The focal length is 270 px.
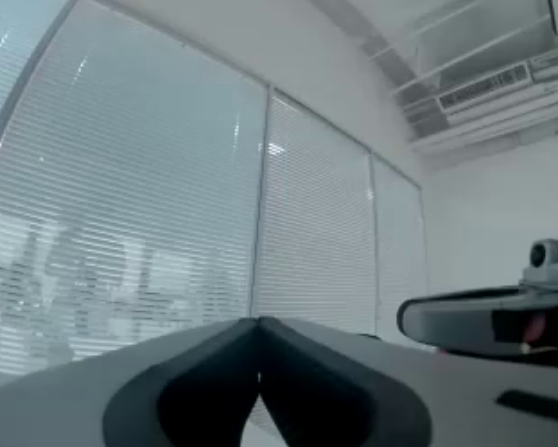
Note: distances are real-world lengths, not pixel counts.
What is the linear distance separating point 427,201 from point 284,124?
83.04 inches

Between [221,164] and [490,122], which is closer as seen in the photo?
[221,164]

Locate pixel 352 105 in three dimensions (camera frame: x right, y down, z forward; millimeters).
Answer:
(599, -938, 2011)

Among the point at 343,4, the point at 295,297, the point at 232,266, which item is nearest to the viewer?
the point at 232,266

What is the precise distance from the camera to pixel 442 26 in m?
1.887

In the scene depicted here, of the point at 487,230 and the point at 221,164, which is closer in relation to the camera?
the point at 221,164

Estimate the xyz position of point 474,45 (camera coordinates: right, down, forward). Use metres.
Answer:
(1.922, -1.653, 1.984)

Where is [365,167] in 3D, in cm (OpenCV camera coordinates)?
(65.9, -41.6, 199.1)

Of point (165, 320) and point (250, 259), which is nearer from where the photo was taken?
point (165, 320)

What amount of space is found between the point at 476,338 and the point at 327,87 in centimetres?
200.6

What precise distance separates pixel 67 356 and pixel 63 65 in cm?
103.4

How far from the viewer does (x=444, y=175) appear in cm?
276.2

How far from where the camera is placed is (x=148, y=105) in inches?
37.85

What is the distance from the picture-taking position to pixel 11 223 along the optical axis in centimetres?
62.1

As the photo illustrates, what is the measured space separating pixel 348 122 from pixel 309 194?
2.637 feet

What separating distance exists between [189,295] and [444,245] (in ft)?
8.613

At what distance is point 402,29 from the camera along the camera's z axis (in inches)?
78.66

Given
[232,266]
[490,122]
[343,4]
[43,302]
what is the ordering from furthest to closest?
[490,122] → [343,4] → [232,266] → [43,302]

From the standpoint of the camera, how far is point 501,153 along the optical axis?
2377 mm

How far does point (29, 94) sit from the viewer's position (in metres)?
0.652

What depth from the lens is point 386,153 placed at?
2.280m

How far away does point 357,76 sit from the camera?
217.0 cm

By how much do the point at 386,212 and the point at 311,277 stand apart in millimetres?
1042
